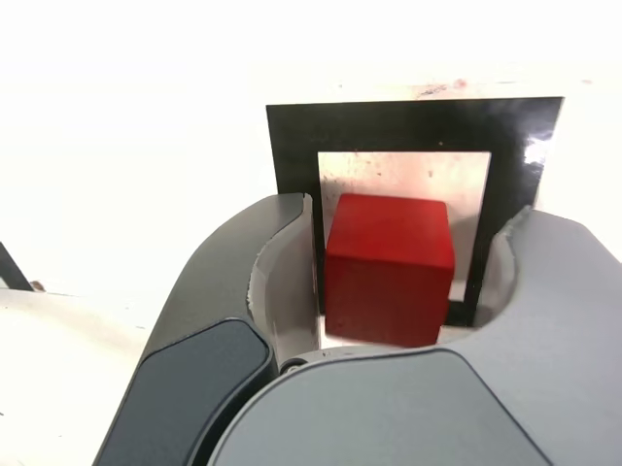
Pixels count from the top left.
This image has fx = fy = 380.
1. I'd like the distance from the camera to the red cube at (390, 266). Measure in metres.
It's 0.116 metres away.
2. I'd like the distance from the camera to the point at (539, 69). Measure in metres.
It's 0.114 metres away.
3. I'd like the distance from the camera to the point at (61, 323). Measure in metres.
It's 0.250 metres away.
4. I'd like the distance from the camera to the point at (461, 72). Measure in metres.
It's 0.119 metres away.
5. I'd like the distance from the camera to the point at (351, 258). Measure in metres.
It's 0.118 metres away.
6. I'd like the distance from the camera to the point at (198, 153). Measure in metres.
It's 0.155 metres away.
